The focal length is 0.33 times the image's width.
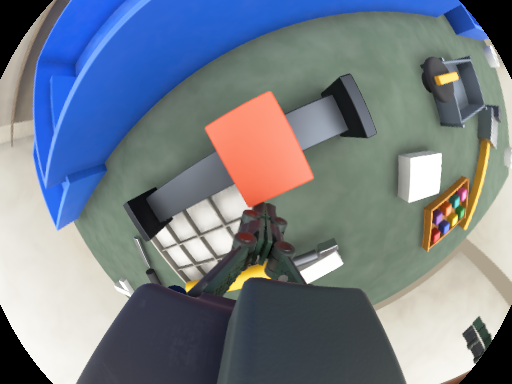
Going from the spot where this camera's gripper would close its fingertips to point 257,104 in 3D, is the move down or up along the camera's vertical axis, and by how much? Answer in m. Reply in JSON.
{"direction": "up", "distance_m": 0.104}

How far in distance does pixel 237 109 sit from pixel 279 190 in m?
0.083

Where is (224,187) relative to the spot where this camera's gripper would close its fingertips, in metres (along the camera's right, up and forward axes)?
(-0.048, 0.034, 0.048)

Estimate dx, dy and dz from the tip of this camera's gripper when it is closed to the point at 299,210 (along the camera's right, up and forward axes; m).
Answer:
(0.063, -0.001, 0.089)

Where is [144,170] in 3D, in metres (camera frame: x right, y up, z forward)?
(-0.211, 0.041, 0.269)

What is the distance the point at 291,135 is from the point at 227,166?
6.5cm

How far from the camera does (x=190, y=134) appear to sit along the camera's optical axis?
0.785 ft

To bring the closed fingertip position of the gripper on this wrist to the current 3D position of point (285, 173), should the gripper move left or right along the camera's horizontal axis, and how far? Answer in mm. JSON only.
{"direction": "right", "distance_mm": 20}

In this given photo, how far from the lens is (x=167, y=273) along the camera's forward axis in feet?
1.163

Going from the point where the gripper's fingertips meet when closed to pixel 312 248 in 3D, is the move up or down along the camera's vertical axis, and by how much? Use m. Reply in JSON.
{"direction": "down", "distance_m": 0.074}

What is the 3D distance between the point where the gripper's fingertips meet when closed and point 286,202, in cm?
9.7

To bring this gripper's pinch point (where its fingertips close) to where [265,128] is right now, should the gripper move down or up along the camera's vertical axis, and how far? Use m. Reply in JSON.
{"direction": "up", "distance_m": 0.083}

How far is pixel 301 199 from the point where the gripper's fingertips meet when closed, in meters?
0.106

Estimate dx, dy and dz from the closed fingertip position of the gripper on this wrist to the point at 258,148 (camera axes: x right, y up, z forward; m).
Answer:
(-0.004, 0.066, -0.024)

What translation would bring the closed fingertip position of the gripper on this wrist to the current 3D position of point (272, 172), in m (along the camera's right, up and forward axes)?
(0.009, 0.046, -0.019)

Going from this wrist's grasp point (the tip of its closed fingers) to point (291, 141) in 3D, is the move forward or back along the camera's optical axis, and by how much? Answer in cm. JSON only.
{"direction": "back", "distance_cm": 3.0}

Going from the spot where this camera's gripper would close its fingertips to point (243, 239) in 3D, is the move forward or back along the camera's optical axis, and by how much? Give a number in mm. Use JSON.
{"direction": "back", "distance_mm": 65}

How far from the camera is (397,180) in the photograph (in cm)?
22.2

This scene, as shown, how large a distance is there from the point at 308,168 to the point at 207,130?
9.9 centimetres

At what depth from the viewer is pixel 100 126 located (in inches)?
6.42
